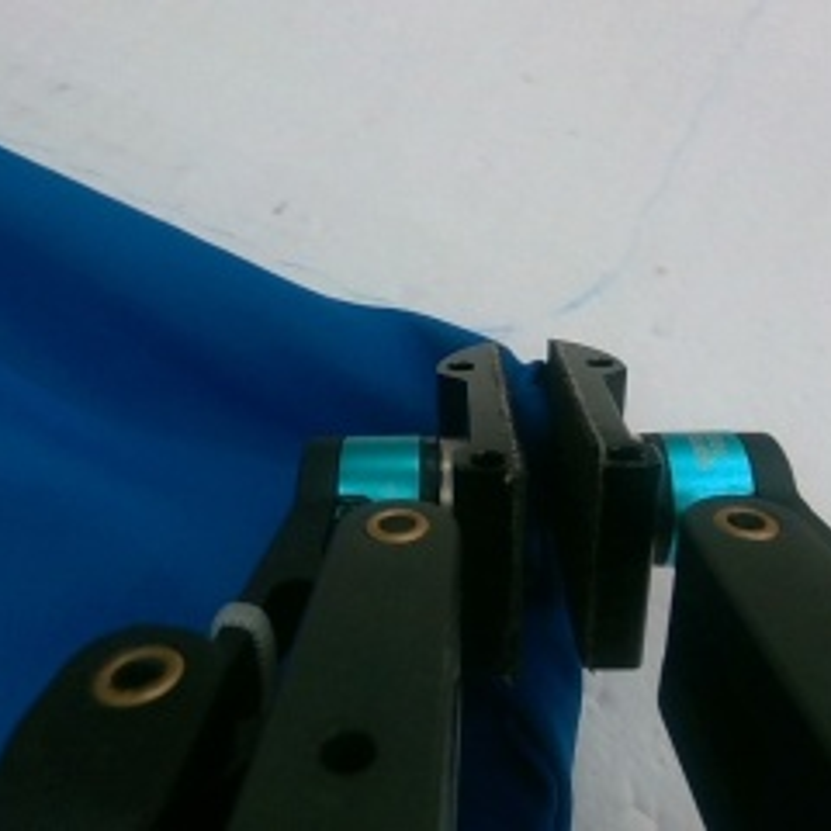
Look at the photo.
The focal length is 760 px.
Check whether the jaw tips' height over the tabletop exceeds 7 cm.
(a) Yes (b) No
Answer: b
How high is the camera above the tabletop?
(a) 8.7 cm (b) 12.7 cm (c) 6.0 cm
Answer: b
